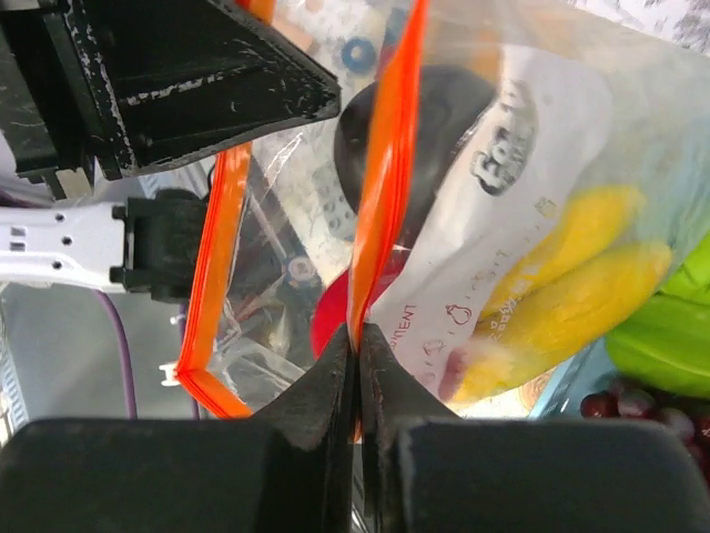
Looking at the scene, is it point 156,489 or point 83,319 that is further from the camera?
point 83,319

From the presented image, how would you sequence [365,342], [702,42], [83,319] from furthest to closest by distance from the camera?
[83,319] → [702,42] → [365,342]

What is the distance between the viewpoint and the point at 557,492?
0.098 ft

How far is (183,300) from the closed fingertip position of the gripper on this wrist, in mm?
270

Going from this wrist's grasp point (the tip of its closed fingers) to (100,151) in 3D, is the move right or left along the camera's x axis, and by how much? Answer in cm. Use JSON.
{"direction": "left", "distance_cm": 7.6}

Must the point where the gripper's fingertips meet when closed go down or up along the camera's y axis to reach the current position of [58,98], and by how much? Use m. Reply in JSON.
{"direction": "up", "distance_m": 0.064}

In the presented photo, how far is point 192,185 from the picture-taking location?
507 millimetres

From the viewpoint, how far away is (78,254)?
34.5 cm

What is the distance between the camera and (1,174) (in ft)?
2.03

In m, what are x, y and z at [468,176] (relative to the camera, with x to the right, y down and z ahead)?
(0.035, -0.028, 0.148)

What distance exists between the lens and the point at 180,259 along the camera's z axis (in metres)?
0.36

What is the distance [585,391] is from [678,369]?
6.8cm

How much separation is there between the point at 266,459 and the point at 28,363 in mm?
784

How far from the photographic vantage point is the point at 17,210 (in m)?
0.34

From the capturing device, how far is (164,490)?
3.1cm

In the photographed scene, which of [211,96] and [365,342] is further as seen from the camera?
[211,96]

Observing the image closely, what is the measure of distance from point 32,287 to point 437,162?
71.9 cm

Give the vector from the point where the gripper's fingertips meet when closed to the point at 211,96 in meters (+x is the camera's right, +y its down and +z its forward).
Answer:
(-0.048, -0.076, 0.008)

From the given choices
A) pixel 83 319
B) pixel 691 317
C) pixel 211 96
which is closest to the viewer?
pixel 211 96

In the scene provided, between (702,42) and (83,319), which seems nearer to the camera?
(702,42)

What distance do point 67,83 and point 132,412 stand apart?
50.8cm

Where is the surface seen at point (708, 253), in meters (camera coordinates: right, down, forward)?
(0.194, -0.007, 0.258)

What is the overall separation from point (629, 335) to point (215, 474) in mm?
309

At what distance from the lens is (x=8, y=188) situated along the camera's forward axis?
24.72 inches

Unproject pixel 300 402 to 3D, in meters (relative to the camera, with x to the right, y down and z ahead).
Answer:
(-0.009, 0.023, 0.083)

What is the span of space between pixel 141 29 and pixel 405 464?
0.15 meters

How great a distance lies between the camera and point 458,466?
0.03m
